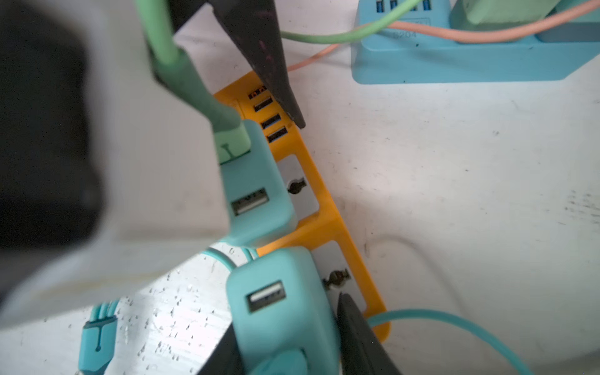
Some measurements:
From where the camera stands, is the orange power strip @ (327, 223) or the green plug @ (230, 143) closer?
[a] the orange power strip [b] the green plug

b

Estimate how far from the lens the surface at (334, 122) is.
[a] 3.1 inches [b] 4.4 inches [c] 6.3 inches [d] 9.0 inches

c

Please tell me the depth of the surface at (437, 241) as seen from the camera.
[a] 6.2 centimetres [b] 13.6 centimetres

b

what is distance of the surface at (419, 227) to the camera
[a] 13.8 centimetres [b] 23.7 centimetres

a

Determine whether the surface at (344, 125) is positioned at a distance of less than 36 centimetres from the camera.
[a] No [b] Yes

b

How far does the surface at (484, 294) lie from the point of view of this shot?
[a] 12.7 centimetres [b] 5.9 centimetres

a

